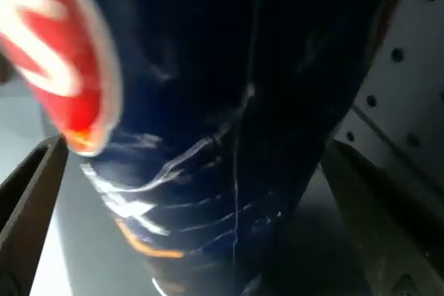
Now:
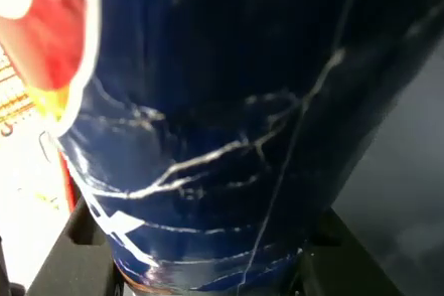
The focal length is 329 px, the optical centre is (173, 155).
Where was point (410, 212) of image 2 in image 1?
out of view
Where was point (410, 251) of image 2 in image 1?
out of view
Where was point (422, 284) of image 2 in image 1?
out of view
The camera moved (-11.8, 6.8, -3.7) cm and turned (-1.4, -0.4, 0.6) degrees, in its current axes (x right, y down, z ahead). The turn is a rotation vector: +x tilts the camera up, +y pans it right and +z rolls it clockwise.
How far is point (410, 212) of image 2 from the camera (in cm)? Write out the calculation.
Match in image 1: out of view, so can't triangulate
Depth ≈ 19.4 cm
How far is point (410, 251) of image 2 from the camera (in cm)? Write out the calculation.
Match in image 1: out of view, so can't triangulate
Depth ≈ 18.3 cm
